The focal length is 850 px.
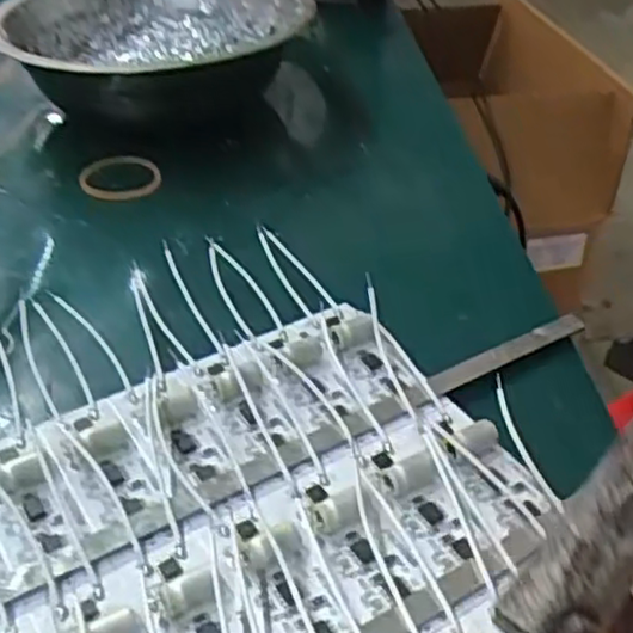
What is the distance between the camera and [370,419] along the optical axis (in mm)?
206

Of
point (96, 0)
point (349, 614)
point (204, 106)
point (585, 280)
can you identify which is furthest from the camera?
point (585, 280)

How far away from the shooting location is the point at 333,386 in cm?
21.8

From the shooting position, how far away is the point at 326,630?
0.164 meters

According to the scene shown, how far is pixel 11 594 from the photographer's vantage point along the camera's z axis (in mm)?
168

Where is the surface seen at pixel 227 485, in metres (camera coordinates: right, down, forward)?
(-0.020, 0.038, 0.190)

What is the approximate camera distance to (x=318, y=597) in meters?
0.171

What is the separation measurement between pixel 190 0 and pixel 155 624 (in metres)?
0.327

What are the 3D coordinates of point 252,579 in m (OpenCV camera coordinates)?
(-0.013, 0.054, 0.173)

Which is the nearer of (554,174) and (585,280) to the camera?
(554,174)

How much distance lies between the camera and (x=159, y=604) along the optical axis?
0.554 ft

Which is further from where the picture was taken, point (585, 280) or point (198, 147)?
point (585, 280)

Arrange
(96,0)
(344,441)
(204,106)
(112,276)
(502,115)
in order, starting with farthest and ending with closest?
(502,115) > (96,0) > (204,106) > (112,276) > (344,441)

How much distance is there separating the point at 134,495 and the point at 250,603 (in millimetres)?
39

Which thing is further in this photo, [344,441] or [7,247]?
[7,247]

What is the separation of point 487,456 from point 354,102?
1.214 feet

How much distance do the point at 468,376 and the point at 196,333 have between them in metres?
0.073

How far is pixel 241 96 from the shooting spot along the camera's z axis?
321 millimetres

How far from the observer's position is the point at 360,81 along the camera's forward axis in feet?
1.704

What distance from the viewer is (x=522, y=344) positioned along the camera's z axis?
0.229m

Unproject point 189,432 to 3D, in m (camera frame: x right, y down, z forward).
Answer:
(-0.030, 0.028, 0.204)

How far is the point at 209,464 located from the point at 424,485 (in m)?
0.049
